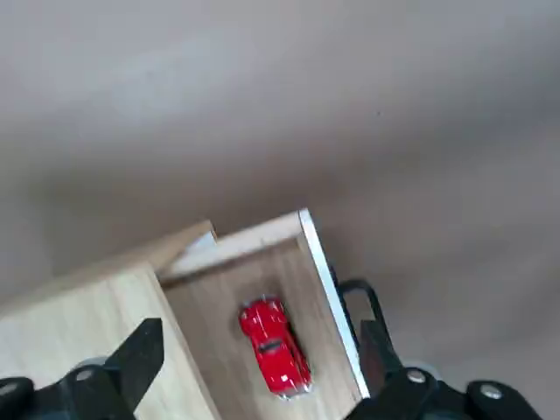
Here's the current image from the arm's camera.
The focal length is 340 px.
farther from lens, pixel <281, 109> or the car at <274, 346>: pixel <281, 109>
